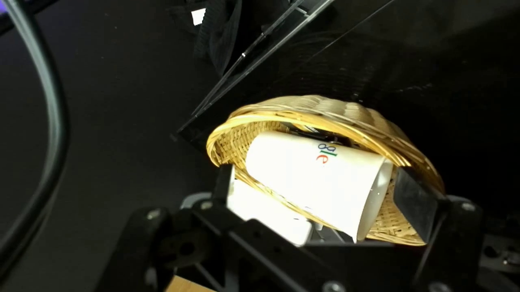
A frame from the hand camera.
Guess the length of the white cup seen at (329,177).
=> 143 millimeters
I'm wondering whether the white cup seen at (329,177) is less wide than 55 millimeters. Yes or no?
=> No
For the log: distance between the wicker basket seen at (354,122) and the white cup seen at (329,177)?
=> 54 millimeters
